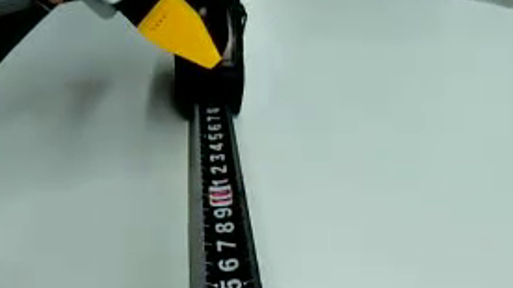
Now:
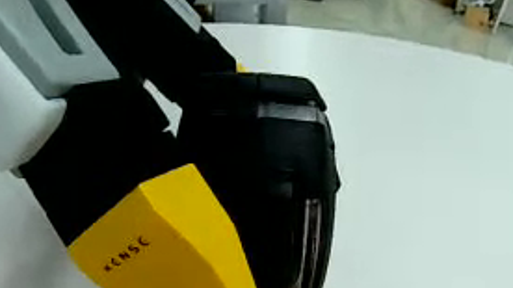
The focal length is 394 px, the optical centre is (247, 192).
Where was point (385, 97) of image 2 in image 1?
[305, 11]
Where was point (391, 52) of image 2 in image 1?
out of view
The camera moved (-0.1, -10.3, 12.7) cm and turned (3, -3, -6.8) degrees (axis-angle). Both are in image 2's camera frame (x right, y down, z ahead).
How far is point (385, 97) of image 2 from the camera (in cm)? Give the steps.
Same point in image 1: (305, 11)
Lens distortion: too large to triangulate
Depth by eye ≈ 31.7 cm
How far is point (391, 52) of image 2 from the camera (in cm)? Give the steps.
Same point in image 1: out of view, so can't triangulate
Depth by eye ≈ 41.9 cm
